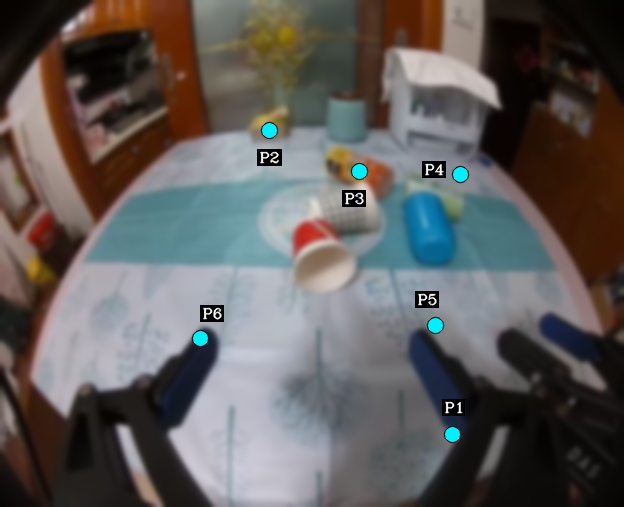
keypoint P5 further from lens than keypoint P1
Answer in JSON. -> {"value": true}
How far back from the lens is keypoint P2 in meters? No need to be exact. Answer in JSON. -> {"value_m": 0.60}
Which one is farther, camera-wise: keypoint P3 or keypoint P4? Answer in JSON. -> {"value": "keypoint P4"}
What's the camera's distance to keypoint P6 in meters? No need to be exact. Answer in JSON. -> {"value_m": 0.10}
